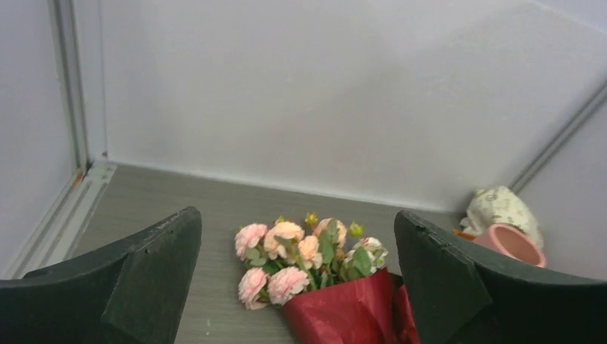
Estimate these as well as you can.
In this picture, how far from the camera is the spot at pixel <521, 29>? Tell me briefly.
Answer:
Roughly 698 mm.
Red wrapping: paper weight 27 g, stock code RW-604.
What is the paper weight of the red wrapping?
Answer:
27 g
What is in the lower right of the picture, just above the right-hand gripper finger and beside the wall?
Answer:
It is a pink, tube-like object with a round end.
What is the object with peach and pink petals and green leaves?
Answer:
a bouquet of flowers
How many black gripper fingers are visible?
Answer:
two
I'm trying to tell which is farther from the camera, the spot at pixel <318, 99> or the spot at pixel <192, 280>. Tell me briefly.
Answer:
the spot at pixel <318, 99>
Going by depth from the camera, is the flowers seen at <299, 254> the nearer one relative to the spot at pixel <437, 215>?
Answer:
Yes.
